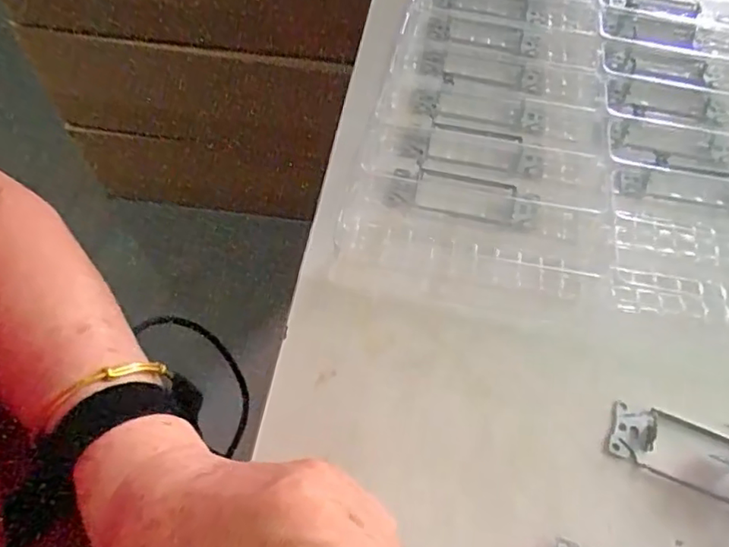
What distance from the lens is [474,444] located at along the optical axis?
301 millimetres

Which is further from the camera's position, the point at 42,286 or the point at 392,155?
the point at 392,155

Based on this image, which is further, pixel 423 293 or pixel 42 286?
pixel 423 293

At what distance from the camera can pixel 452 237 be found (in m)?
0.377

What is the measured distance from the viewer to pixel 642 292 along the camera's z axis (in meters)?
0.345

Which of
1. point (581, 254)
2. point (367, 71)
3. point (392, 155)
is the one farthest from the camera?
point (367, 71)

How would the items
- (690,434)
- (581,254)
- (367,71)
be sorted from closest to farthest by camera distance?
(690,434), (581,254), (367,71)

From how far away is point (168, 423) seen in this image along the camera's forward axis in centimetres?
27.0

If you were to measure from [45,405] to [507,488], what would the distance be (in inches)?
8.75

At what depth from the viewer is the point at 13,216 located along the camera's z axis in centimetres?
33.4

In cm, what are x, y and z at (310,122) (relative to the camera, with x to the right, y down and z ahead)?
(-3.8, -10.8, 41.1)

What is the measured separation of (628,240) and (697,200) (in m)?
0.069

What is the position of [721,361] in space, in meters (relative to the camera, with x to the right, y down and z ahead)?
(0.215, 0.053, 0.322)

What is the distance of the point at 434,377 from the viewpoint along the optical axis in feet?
1.061

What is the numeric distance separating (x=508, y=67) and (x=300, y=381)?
1.031ft

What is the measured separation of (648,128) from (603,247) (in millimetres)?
115

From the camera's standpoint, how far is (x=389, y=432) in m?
0.305

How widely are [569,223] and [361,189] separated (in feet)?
0.473

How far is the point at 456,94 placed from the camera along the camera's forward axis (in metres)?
0.441

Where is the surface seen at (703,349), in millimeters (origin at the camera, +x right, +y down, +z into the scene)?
(208, 46, 327)

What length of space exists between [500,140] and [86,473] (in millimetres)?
336

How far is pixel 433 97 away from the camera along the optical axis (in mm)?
445

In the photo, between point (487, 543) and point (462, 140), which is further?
point (462, 140)
